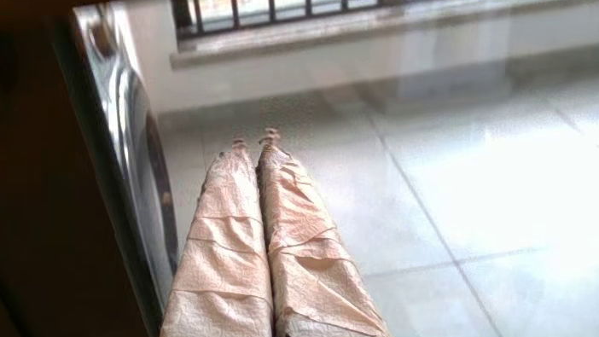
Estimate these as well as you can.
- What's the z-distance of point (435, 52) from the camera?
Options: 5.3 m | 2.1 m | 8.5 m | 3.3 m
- 2.1 m
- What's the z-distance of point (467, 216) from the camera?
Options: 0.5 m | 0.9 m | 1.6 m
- 1.6 m
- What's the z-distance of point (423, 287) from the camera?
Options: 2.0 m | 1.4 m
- 1.4 m
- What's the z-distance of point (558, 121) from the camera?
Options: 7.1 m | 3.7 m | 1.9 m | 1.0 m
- 1.9 m
